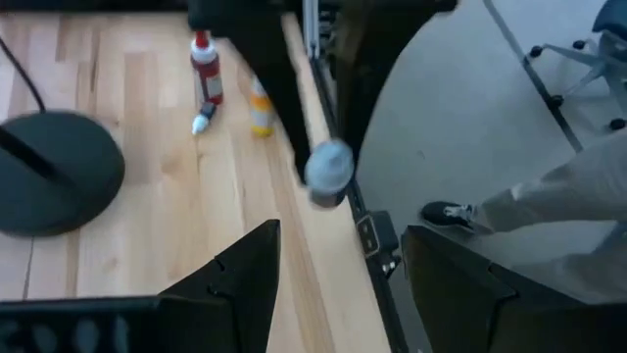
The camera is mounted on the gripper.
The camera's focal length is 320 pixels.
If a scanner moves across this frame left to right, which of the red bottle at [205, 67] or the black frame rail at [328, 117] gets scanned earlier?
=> the red bottle
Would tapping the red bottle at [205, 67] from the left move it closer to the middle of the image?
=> yes
